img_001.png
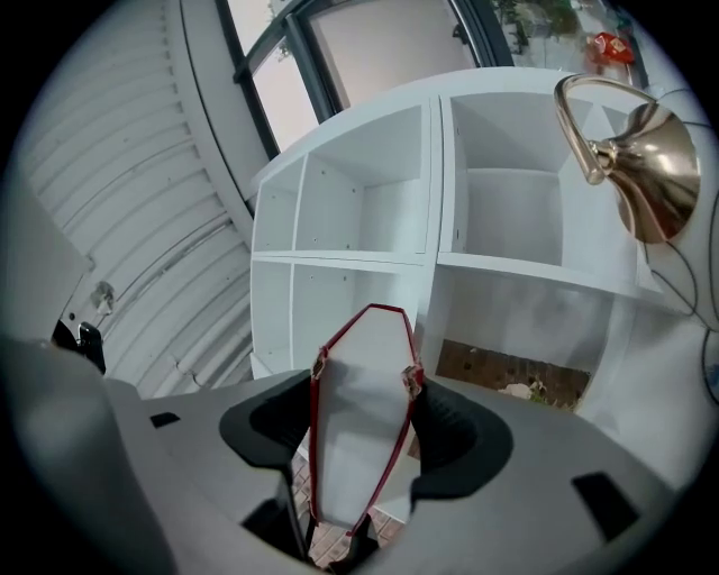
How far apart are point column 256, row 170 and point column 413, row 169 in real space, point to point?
57.6 inches
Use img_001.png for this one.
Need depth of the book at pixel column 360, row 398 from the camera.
3.6 inches
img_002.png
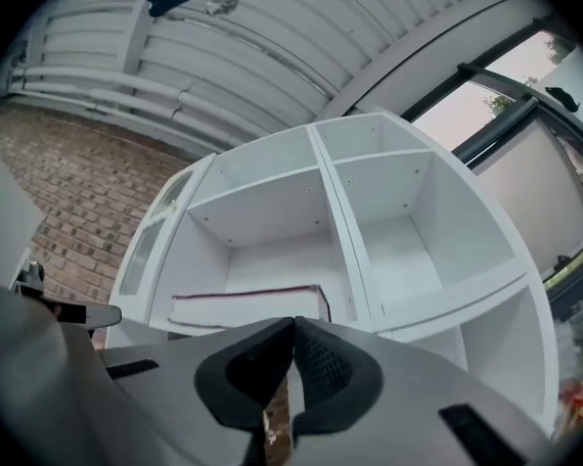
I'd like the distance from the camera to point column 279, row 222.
19.5 inches
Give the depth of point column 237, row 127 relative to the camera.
41.1 inches
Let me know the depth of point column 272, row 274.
20.0 inches
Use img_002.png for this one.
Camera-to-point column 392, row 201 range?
17.0 inches
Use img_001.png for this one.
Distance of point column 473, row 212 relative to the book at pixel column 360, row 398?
23.6 inches
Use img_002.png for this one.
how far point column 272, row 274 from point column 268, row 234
5.6 inches
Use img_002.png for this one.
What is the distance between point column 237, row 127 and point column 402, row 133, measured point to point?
44.5 inches
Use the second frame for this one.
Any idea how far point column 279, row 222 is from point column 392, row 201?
14.4 inches
